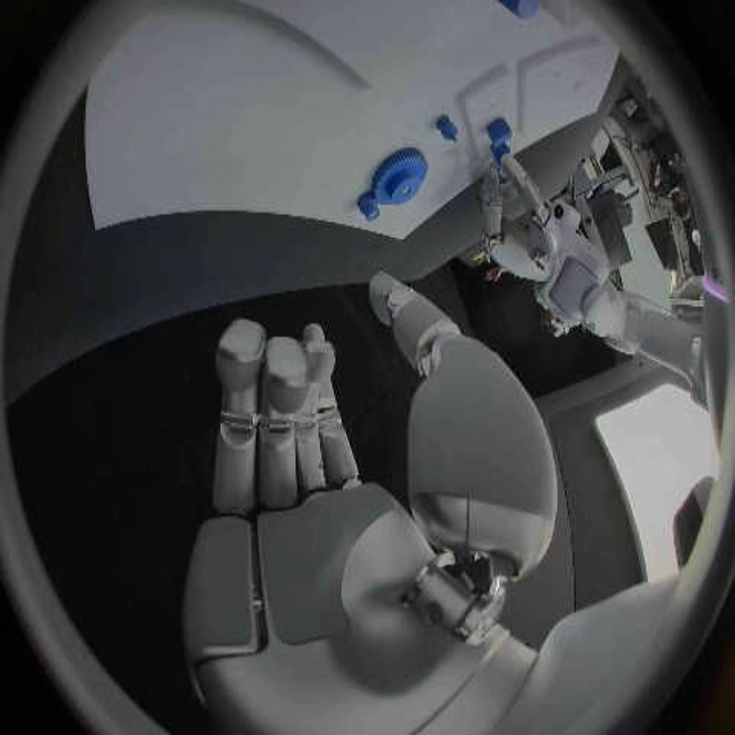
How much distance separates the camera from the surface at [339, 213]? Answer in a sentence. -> I'd say 0.203 m.
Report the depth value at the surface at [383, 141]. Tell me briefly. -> Roughly 0.132 m.
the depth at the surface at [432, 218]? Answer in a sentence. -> That's 0.329 m.
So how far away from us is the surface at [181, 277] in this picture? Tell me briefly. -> Around 0.148 m.
